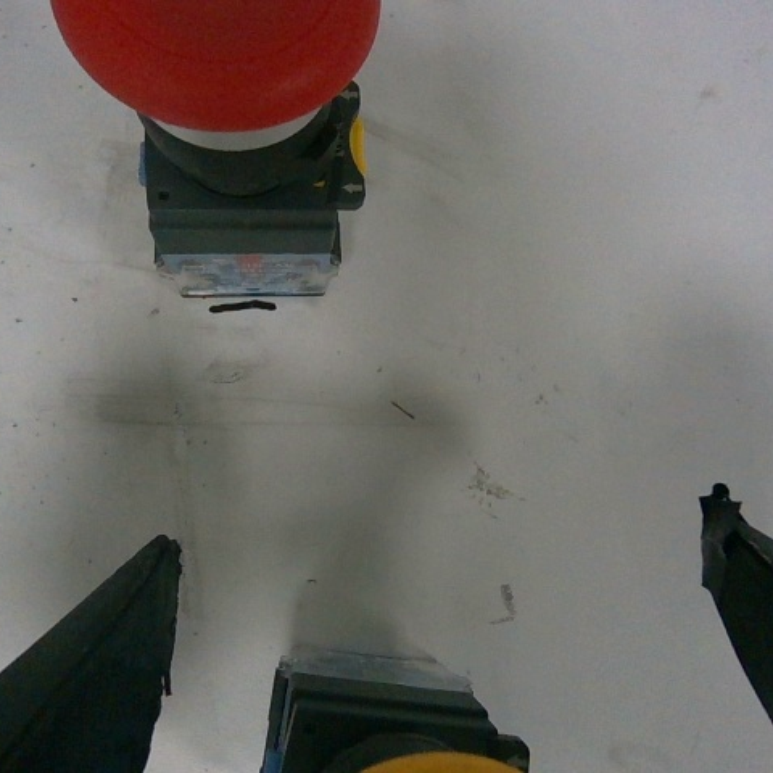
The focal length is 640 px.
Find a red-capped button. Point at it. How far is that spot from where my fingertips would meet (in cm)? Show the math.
Where the fingertips would meet: pixel (413, 538), depth ≈ 10.0 cm
Red-capped button: pixel (210, 65), depth ≈ 7.1 cm
Forward = object depth - fingertip depth = 7.1 - 10.0 = -2.9 cm
Right of the fingertips ≈ -2.5 cm
Down from the fingertips ≈ -5.9 cm
Distance = √(forward² + right² + down²) = √((-2.9)² + (-2.5)² + (-5.9)²) = 7.0 cm
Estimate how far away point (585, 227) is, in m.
0.158
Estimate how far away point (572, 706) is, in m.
0.136
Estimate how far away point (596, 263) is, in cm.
15.6
